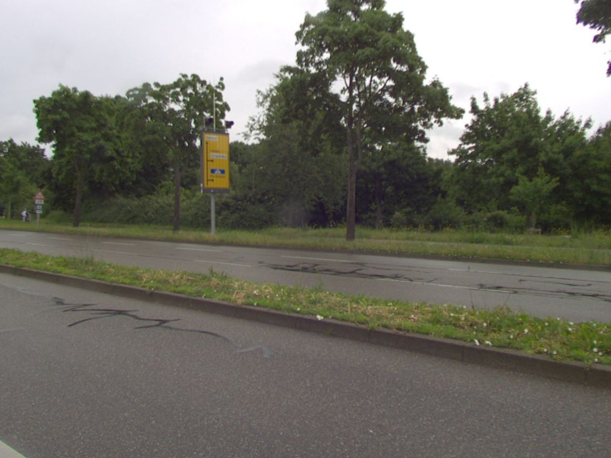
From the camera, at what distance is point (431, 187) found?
43.8m

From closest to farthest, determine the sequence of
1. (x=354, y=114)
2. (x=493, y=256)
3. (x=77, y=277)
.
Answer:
(x=77, y=277) → (x=493, y=256) → (x=354, y=114)

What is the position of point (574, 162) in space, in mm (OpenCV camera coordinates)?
(17415, -4219, 35323)

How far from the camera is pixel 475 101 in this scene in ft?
123

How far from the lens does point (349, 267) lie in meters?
14.4

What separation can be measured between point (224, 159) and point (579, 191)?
75.7ft

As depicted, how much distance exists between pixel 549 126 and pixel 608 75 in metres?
24.6

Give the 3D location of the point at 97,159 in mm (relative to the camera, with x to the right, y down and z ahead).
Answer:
(-15108, -4905, 37995)

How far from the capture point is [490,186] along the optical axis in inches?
1505

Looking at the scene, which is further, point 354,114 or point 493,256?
point 354,114

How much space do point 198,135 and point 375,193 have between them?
21845 millimetres

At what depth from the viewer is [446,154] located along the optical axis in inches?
1548

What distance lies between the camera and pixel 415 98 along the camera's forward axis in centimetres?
2159

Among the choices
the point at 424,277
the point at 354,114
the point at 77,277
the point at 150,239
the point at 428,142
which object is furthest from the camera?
the point at 150,239

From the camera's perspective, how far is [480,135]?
125 ft

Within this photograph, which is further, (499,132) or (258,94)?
(499,132)

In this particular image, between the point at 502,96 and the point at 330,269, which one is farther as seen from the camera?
the point at 502,96

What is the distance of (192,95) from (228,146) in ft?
11.7

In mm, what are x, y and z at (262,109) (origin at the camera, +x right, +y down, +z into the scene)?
(-3080, -8240, 37375)

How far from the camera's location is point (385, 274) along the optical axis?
42.2 ft

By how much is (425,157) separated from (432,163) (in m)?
1.32

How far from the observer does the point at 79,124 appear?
36145 mm

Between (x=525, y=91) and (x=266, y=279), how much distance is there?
3273 centimetres
